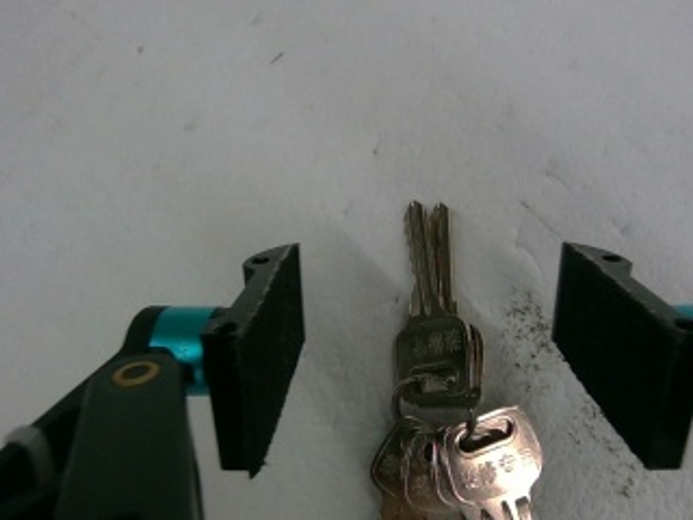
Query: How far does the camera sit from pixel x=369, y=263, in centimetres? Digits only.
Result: 12.9
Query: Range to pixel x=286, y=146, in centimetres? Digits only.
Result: 13.9
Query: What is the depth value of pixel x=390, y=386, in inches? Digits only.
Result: 4.8
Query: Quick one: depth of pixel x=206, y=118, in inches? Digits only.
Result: 5.7
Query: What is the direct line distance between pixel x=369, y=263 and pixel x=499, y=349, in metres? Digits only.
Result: 0.041
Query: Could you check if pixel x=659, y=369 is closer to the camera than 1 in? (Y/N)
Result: N
